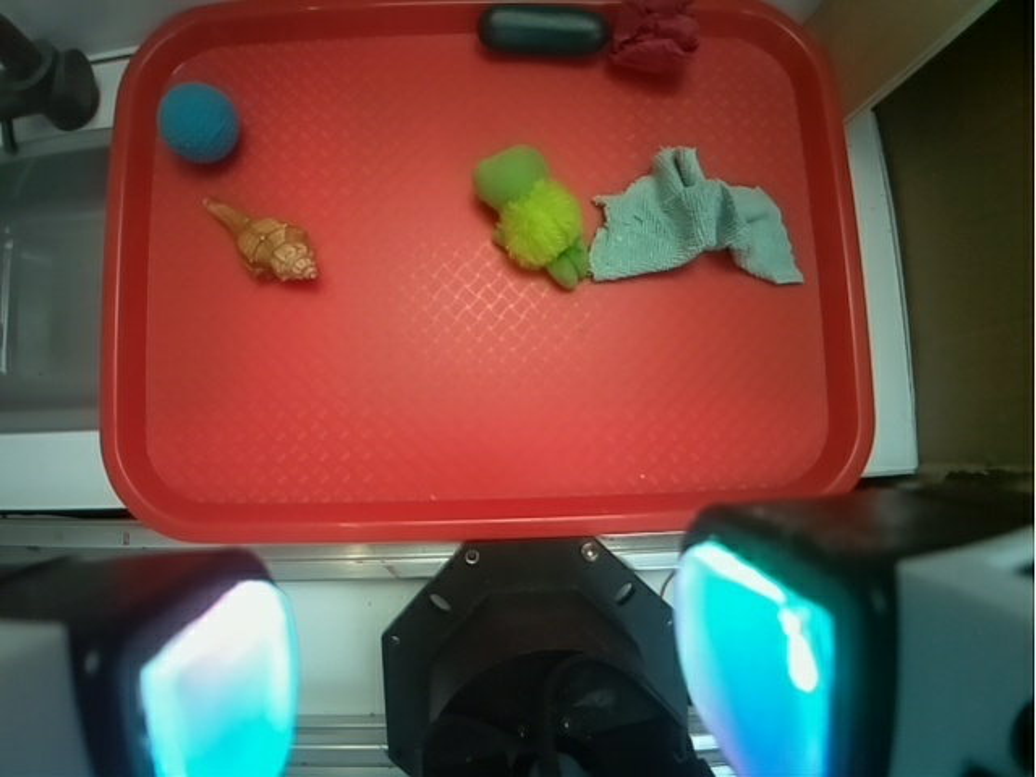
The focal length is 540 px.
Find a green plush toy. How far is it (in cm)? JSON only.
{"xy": [533, 214], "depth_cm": 26.7}
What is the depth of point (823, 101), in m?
0.283
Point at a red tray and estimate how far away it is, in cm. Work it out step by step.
Location: (486, 454)
Edges: (106, 271), (860, 271)
Size in the image = 860 - 106 = 754 px
Actual size ≈ 40.9 cm
Distance from the camera = focal length * actual size / size in the image = 540 * 40.9 / 754 = 29.3 cm
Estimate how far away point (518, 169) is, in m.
0.269
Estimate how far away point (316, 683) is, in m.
0.282
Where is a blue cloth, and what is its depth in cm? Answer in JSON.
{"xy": [696, 227], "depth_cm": 27.3}
